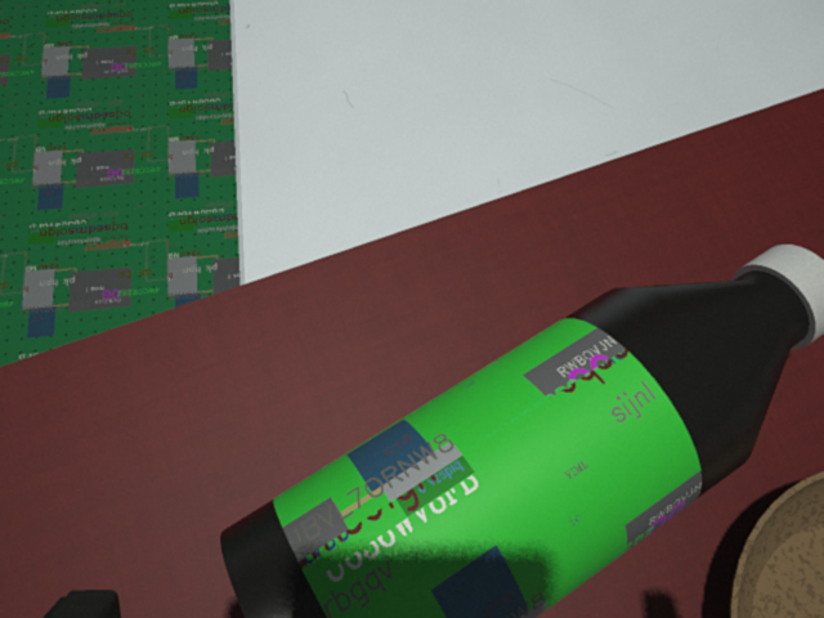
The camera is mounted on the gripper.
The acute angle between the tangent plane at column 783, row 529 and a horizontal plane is 46°.
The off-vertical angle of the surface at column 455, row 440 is 60°.
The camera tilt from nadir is 21°.
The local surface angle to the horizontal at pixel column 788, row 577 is 0°.
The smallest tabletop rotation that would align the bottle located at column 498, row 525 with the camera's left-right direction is 32°.
